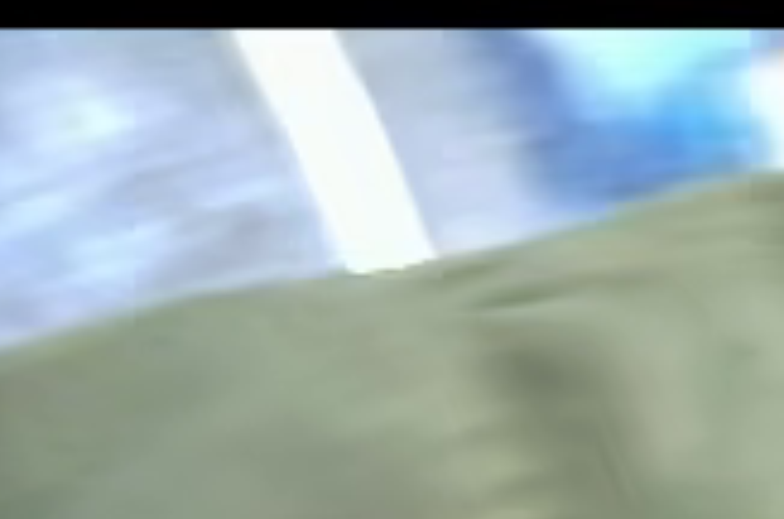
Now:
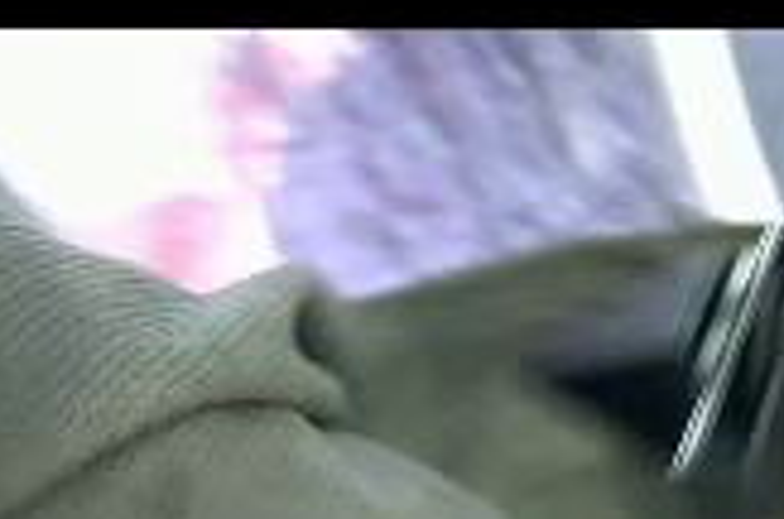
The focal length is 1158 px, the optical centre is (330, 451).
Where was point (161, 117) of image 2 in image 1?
out of view
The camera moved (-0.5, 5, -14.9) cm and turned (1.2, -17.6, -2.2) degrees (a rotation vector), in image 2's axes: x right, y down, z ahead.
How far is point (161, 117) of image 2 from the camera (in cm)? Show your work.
Same point in image 1: out of view, so can't triangulate
Estimated depth: about 49.1 cm
